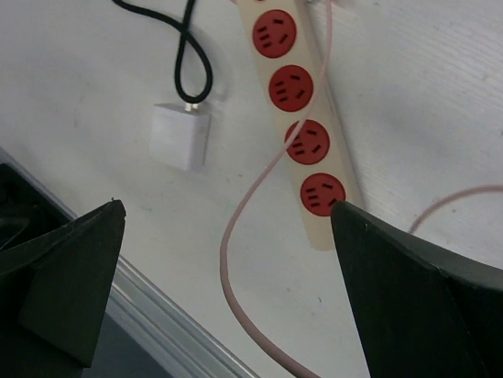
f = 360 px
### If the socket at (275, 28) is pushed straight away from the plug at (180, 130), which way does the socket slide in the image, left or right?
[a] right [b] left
[a]

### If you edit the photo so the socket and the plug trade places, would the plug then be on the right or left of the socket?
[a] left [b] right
[b]

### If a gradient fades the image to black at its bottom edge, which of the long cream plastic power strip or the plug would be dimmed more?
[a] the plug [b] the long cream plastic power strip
[a]

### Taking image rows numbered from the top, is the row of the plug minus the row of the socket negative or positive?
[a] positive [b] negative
[a]

